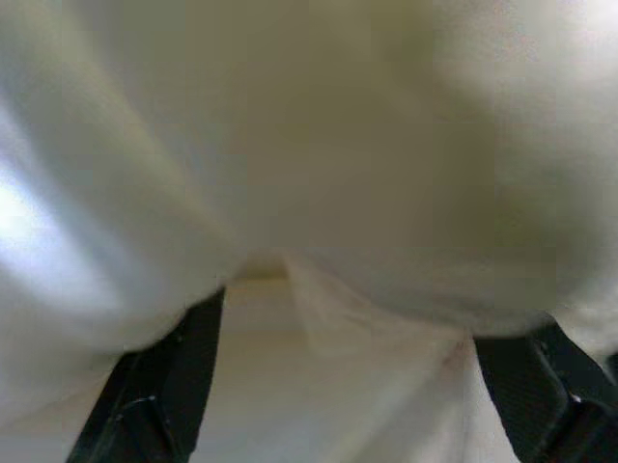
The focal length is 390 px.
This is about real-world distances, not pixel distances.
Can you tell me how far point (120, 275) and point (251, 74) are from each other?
0.04 meters

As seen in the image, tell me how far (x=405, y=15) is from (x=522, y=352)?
63mm

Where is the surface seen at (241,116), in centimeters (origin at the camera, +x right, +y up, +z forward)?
(-1.1, 1.9, 6.6)

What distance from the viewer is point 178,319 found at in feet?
0.24

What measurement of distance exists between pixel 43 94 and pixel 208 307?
0.04 meters

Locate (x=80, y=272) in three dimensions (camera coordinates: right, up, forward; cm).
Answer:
(-3.8, -0.8, 6.4)

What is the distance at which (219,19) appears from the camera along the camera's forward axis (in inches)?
2.19

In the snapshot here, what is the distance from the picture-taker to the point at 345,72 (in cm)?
6.4

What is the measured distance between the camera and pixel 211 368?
0.09m

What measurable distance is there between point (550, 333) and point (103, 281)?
0.08 metres

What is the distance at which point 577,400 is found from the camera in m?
0.06

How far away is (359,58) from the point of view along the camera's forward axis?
0.06 meters

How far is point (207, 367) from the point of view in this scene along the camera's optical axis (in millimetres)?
85

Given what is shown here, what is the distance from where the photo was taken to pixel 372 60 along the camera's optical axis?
0.06 m

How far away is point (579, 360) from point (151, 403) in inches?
2.89

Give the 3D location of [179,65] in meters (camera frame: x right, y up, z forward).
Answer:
(-0.021, 0.026, 0.062)

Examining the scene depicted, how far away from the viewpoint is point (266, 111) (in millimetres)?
67
